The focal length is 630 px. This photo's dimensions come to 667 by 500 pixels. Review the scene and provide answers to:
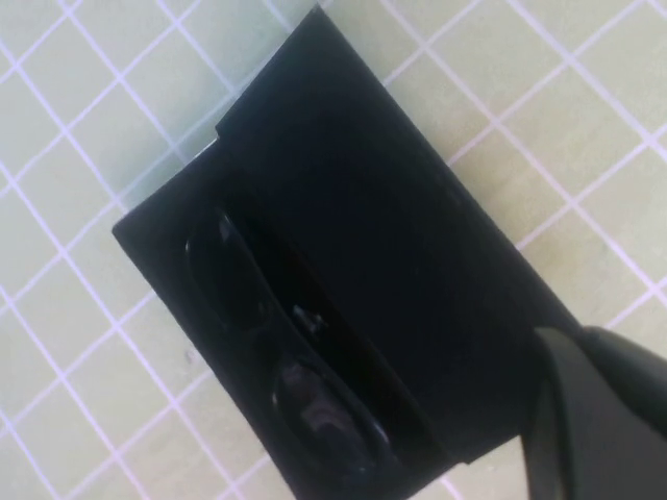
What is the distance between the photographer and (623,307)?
0.27 metres

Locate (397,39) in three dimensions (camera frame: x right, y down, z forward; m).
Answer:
(0.033, -0.111, 0.314)

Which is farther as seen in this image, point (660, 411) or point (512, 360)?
point (512, 360)

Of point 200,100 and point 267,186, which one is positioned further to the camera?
point 200,100

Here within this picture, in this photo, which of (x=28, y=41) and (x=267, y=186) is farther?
(x=28, y=41)

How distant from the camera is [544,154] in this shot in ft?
0.95

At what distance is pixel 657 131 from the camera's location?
277 millimetres

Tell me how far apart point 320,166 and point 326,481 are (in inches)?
5.00

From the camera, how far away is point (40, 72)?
37.2 cm

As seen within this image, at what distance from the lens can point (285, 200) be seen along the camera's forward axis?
26.0cm

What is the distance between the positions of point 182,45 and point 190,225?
12.6 cm

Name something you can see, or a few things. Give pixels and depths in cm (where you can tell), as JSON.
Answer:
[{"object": "case", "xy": [386, 241], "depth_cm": 24.4}, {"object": "glasses", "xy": [298, 386]}]

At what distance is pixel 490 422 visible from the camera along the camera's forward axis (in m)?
0.24

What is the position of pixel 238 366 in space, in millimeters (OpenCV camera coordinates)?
(-39, 44, 268)

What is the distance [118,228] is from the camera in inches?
11.24

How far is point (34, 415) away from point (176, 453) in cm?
8.8

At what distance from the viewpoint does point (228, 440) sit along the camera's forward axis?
1.029 feet

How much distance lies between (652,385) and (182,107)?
0.30m
